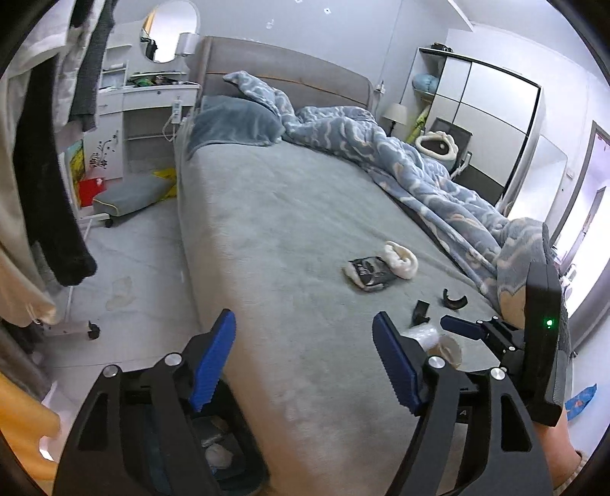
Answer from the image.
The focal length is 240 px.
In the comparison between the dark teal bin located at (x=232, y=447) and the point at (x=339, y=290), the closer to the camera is the point at (x=339, y=290).
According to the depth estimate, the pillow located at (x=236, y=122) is 848 millimeters from the camera.
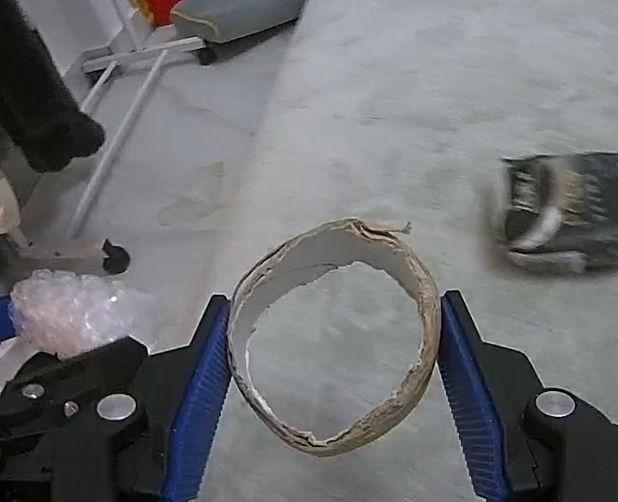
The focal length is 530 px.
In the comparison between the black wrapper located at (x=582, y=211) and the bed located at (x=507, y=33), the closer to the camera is the black wrapper.
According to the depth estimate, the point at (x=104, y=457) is 70 millimeters from the camera.
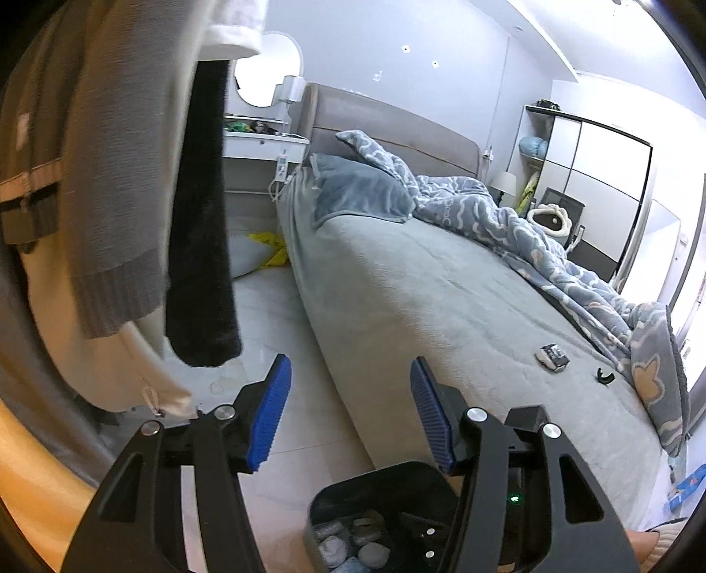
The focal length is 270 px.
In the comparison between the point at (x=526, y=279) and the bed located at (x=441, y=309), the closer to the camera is the bed located at (x=441, y=309).
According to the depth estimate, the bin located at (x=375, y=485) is 377 millimeters from the camera.
